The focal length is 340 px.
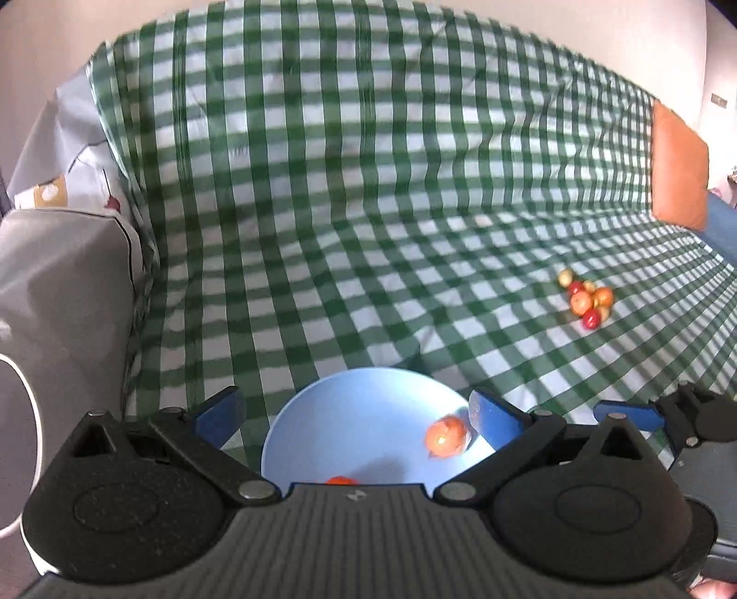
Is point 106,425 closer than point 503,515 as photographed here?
No

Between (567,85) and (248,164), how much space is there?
713 millimetres

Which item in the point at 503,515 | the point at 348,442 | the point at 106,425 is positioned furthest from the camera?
the point at 348,442

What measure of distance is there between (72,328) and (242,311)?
21.3 cm

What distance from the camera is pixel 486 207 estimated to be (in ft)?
2.009

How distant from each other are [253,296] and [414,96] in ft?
1.372

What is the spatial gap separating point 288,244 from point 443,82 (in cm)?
39.7

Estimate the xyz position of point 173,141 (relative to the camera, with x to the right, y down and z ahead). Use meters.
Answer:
(-0.274, -0.245, 0.408)

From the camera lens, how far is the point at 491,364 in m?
0.359

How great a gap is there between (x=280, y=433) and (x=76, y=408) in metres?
0.172

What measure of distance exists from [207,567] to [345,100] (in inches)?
22.21

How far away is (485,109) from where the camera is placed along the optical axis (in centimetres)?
53.9

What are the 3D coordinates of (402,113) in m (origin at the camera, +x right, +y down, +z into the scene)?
(0.072, -0.325, 0.505)

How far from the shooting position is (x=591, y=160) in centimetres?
64.5

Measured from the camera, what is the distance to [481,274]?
482 mm

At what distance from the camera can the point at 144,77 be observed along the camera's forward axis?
351mm

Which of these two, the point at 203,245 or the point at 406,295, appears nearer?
the point at 406,295

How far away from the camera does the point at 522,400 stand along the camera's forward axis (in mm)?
320

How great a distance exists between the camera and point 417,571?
4.0cm

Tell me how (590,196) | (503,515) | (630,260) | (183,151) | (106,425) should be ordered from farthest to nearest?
(590,196)
(630,260)
(183,151)
(106,425)
(503,515)

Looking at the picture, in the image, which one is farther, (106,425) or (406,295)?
(406,295)

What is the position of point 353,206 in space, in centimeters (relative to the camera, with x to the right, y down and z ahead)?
(-0.9, -16.5, 54.6)

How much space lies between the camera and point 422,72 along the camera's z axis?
0.480m
